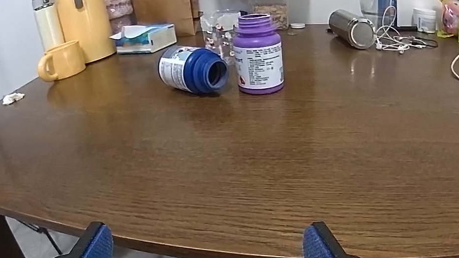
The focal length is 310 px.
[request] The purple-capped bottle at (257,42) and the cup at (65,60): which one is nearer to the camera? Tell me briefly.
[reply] Closer: the purple-capped bottle
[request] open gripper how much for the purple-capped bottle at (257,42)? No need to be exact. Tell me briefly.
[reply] Close to 60 mm.
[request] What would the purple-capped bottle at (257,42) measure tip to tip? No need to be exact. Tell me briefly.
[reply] around 102 mm
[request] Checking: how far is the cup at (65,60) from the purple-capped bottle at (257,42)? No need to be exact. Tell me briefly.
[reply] Roughly 501 mm in a straight line.
